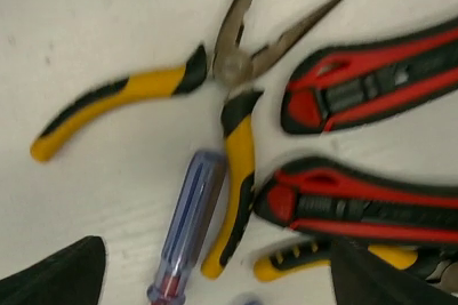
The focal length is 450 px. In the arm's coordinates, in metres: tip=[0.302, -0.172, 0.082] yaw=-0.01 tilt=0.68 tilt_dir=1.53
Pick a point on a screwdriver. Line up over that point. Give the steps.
Screwdriver: pixel (206, 170)
Spot straight below the gripper: (218, 200)
Offset right in the picture ≈ -0.005 m
Offset up in the picture ≈ 0.016 m
Picture right, in the arm's axes = (cos(yaw), sin(yaw)) = (cos(-0.01), sin(-0.01)) = (1.000, -0.010)
Picture up, in the arm's axes = (-sin(yaw), cos(yaw)) = (0.010, 1.000)
Move = offset right × picture right + offset up × picture up = -0.005 × (1.000, -0.010) + 0.016 × (0.010, 1.000) = (-0.005, 0.016) m
New position = tip + move = (0.302, -0.172) + (-0.005, 0.016) = (0.297, -0.156) m
Distance to move = √((-0.005)² + 0.016²) = 0.017 m
Lined up before moving (within 0.02 m)? 0.017 < 0.02, so yes
